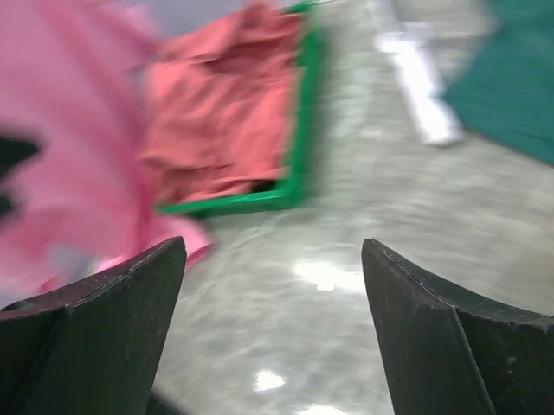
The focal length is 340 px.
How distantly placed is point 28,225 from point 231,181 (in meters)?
0.270

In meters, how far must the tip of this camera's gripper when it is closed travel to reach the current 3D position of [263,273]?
0.317

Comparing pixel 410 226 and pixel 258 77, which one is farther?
pixel 258 77

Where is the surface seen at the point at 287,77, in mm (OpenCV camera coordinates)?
(7, -205, 542)

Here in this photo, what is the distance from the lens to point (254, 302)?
445 millimetres

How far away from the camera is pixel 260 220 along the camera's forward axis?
0.500 meters

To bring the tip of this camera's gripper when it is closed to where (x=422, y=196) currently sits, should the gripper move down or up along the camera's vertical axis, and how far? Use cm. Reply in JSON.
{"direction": "up", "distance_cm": 2.9}

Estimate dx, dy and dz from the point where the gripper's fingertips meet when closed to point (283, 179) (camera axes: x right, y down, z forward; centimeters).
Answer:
(0.5, -5.1, 27.6)

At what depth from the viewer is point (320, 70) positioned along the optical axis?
1.866ft

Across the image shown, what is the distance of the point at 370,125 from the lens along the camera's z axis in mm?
470

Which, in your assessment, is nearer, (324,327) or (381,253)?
(381,253)

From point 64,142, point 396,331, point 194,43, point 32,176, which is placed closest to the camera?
point 396,331

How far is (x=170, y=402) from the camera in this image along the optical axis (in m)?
0.445

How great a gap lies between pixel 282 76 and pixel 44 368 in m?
0.543

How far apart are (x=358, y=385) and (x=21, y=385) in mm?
341

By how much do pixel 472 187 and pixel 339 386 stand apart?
0.255m

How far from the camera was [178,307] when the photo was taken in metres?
0.508

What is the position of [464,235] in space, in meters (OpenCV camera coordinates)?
(0.188, 0.031, 0.351)

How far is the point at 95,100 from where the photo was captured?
1.689 ft

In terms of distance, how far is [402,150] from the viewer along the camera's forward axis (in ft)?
1.409

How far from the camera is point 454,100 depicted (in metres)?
0.398

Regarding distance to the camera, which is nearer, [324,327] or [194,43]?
[324,327]

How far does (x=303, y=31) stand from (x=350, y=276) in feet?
1.293

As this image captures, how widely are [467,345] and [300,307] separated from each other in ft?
1.182

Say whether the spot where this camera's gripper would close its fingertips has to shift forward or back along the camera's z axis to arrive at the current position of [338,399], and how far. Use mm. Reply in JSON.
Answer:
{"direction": "forward", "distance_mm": 197}

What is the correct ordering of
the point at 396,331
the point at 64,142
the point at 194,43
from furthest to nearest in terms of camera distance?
the point at 194,43, the point at 64,142, the point at 396,331

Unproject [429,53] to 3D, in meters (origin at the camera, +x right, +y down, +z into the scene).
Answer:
(0.201, -0.210, 0.463)
